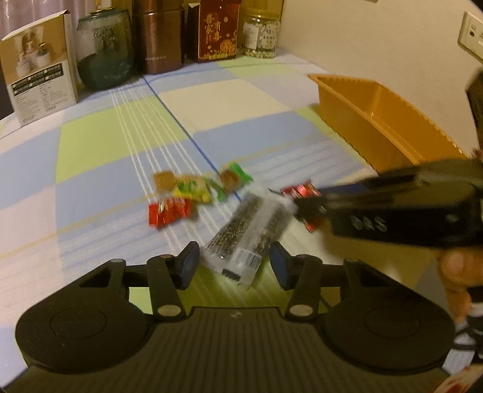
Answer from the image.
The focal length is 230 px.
**Dragging both straight at the camera, does the brown canister reach it after the red candy at x=168, y=210?**
yes

**Sweeping upward from the bottom border of the picture, would the brown canister be reached after the red candy at x=168, y=210?**
yes

**With sorted(objs, key=lambda o: o.x), would the brown canister appear after or before a detection at the image's centre column?**
before

**In a top-to-bottom list of what's in the photo, would the red candy at x=168, y=210 be placed after the brown canister?**
yes

